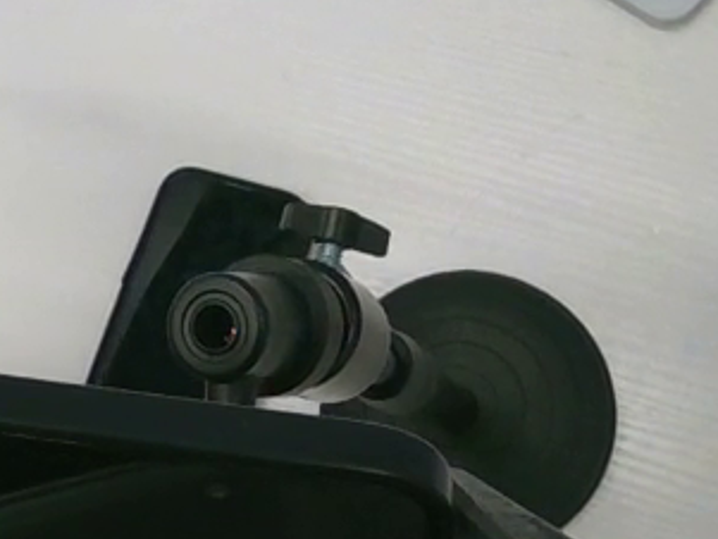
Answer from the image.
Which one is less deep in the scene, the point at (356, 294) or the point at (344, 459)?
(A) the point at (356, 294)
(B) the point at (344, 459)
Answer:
B
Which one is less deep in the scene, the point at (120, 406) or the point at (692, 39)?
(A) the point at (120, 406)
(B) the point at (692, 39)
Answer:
A
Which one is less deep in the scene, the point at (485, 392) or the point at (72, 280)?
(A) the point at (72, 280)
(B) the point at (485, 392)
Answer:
B
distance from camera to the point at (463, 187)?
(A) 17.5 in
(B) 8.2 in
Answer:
A
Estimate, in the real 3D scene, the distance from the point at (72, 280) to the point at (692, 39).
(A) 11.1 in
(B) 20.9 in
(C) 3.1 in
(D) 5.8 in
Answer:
A
